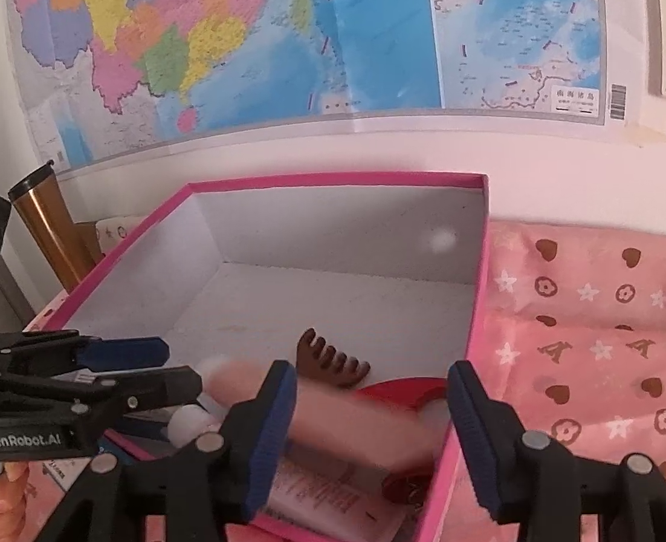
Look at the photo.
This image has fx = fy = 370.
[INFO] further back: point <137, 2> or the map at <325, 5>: point <137, 2>
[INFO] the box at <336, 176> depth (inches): 11.4
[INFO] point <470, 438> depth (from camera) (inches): 3.2
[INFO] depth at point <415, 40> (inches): 9.4
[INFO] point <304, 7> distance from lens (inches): 9.9
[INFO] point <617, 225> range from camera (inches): 9.9
